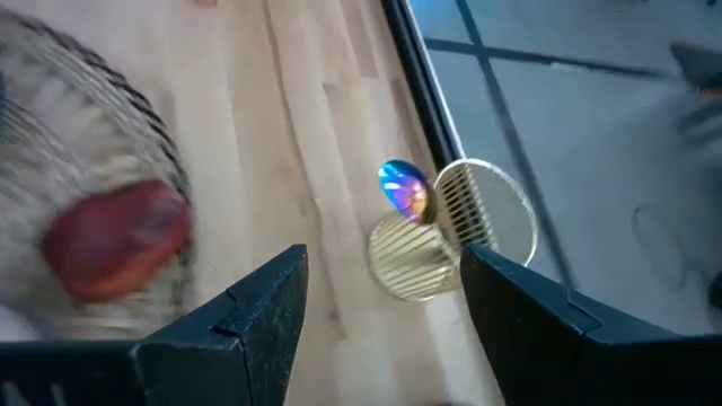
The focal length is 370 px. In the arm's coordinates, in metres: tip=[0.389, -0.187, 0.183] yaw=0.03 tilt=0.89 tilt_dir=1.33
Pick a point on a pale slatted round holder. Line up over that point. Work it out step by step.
Pale slatted round holder: pixel (485, 213)
Going straight down, the gripper lands at: (294, 337)
Error right in the image ~ 0.110 m
Error up in the image ~ 0.076 m
Image right, in the arm's axes = (cos(yaw), sin(yaw)) = (cos(0.03), sin(0.03)) = (1.000, 0.030)
Image up, in the arm's axes = (-sin(yaw), cos(yaw)) = (-0.030, 1.000)
Move = error right * image right + error up * image up = 0.110 * (1.000, 0.030) + 0.076 * (-0.030, 1.000) = (0.108, 0.079) m
Target = tip + move = (0.389, -0.187) + (0.108, 0.079) = (0.497, -0.108) m
Length of the move = sqrt(0.108**2 + 0.079**2) = 0.134 m
Lined up to begin with (within 0.02 m)? 0.134 >= 0.02, so no
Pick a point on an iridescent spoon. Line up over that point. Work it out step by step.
Iridescent spoon: pixel (407, 187)
Going straight down, the gripper lands at: (294, 337)
Error right in the image ~ 0.033 m
Error up in the image ~ 0.061 m
Image right, in the arm's axes = (cos(yaw), sin(yaw)) = (cos(0.03), sin(0.03)) = (1.000, 0.030)
Image up, in the arm's axes = (-sin(yaw), cos(yaw)) = (-0.030, 1.000)
Move = error right * image right + error up * image up = 0.033 * (1.000, 0.030) + 0.061 * (-0.030, 1.000) = (0.031, 0.062) m
Target = tip + move = (0.389, -0.187) + (0.031, 0.062) = (0.420, -0.125) m
Length of the move = sqrt(0.031**2 + 0.062**2) = 0.069 m
Lined up to begin with (within 0.02 m)? 0.069 >= 0.02, so no
